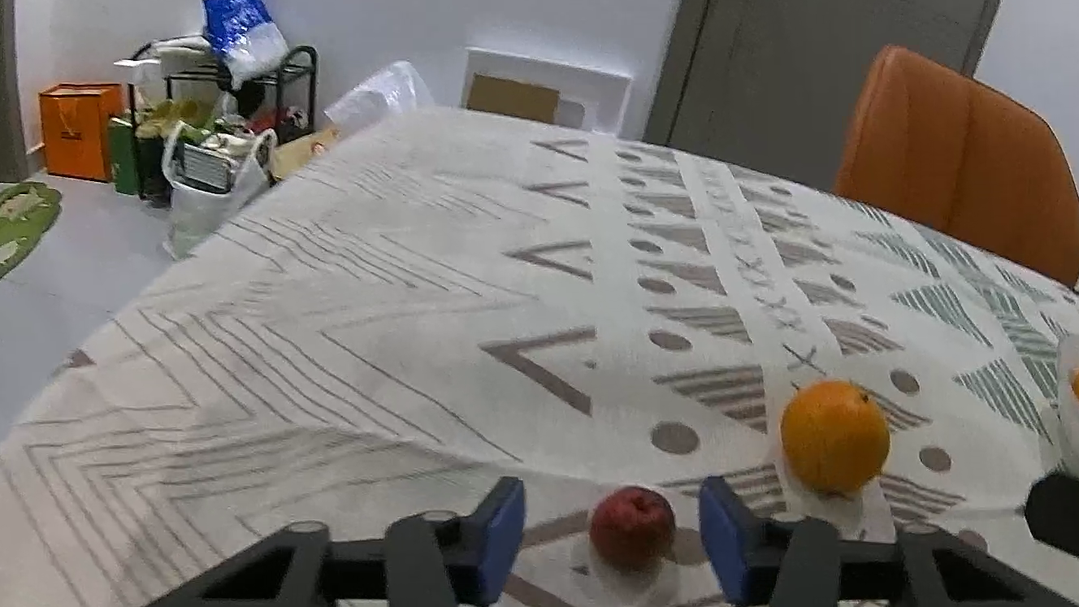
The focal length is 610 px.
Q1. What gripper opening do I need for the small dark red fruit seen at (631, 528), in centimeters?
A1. Close to 2.5 cm.

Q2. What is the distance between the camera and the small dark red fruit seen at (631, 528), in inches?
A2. It's 6.4 in away.

